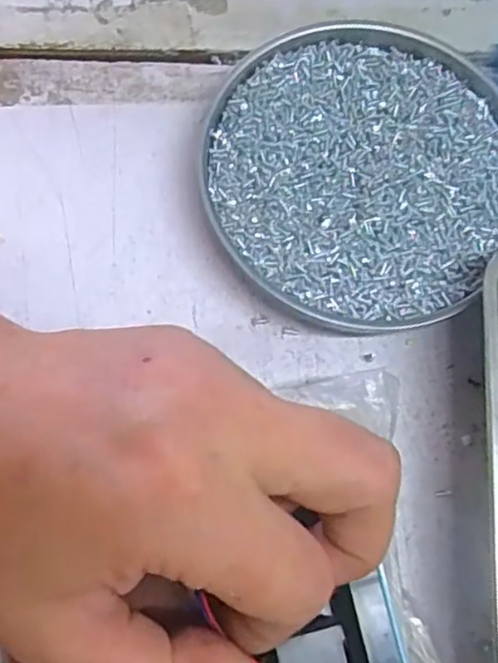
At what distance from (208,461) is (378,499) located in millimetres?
45

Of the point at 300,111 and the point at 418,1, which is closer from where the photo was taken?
the point at 300,111

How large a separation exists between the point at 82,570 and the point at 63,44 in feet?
0.797

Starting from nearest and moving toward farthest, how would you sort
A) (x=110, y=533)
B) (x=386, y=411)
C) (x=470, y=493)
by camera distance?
(x=110, y=533) → (x=386, y=411) → (x=470, y=493)

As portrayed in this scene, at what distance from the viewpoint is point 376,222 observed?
27.5cm

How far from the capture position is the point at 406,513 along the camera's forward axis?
255 mm

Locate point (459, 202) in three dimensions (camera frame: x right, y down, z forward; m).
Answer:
(0.088, -0.054, 0.275)

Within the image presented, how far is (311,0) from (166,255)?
14.5cm

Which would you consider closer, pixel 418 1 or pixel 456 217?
pixel 456 217

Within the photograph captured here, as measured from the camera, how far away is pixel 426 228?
0.897 feet

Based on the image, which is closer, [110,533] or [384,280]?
[110,533]

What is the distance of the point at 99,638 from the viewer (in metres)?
0.155

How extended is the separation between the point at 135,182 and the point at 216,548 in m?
0.187

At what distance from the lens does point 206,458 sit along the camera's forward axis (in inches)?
5.62

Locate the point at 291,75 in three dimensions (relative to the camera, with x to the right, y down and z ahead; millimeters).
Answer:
(19, -111, 282)

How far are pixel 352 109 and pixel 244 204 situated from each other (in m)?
0.068

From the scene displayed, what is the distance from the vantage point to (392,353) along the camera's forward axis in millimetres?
272

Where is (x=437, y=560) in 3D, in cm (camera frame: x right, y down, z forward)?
(7.1, 8.6, 25.5)

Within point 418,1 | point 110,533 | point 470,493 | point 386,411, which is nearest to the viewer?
point 110,533

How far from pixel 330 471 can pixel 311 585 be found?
25 millimetres

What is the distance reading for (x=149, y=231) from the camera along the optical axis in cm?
27.9

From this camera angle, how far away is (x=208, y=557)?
0.460 feet

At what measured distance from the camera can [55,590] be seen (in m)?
0.145
